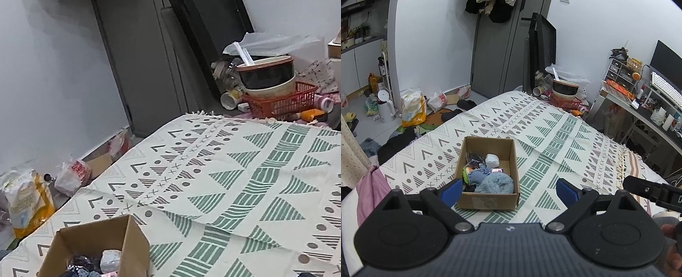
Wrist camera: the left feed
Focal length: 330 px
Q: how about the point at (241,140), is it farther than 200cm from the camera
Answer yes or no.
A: No.
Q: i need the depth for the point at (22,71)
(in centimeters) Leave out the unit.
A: 154.7
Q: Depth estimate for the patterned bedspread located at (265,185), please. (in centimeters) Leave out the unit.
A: 65.8
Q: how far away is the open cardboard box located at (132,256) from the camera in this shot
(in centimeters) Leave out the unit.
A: 48.4
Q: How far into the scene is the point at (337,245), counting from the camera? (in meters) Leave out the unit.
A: 0.468
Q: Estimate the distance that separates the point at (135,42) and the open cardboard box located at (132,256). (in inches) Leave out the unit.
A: 58.3
